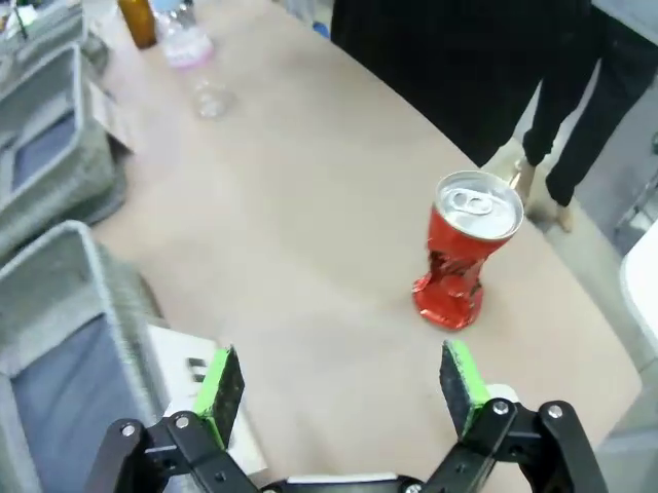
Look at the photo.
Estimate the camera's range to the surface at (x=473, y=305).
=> 25.9 cm
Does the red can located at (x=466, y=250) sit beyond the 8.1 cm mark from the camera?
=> Yes
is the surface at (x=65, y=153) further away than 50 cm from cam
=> No
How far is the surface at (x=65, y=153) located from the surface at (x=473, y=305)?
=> 38.1 cm
